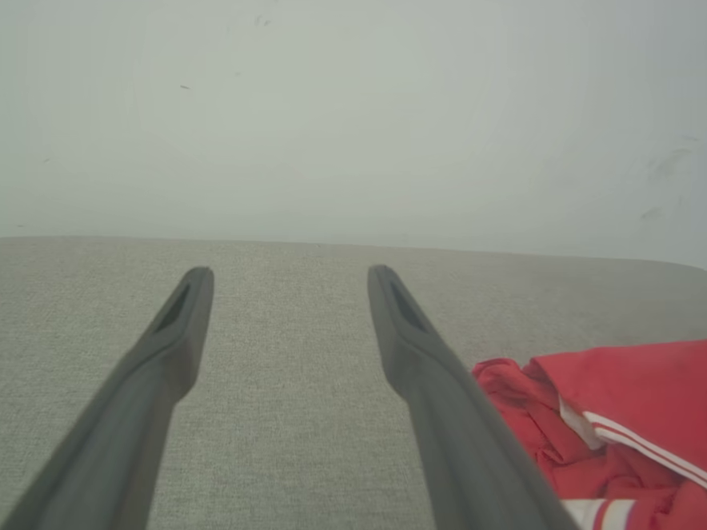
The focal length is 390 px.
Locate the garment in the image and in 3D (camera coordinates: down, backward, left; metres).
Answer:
(666, 423), at (0.086, -0.227, -0.169)

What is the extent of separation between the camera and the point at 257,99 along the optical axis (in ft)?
1.810

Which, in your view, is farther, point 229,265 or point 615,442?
point 229,265

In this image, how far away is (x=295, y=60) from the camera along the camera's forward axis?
21.17 inches

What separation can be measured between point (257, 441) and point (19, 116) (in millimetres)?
587

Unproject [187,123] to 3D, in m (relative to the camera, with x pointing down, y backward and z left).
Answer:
(-0.210, -0.545, 0.245)

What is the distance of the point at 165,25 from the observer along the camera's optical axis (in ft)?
1.575

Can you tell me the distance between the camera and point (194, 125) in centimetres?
54.9

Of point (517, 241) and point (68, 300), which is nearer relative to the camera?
point (68, 300)

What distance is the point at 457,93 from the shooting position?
0.612 meters

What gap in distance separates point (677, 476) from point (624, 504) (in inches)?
1.44

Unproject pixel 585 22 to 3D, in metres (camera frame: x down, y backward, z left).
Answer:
(-0.366, -0.601, -0.350)

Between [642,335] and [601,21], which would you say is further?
[601,21]

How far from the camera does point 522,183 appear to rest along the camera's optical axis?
0.713 meters

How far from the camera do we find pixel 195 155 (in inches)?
22.45

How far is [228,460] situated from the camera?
22.3 cm

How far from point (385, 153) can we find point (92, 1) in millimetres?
462

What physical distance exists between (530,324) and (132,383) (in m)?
0.386
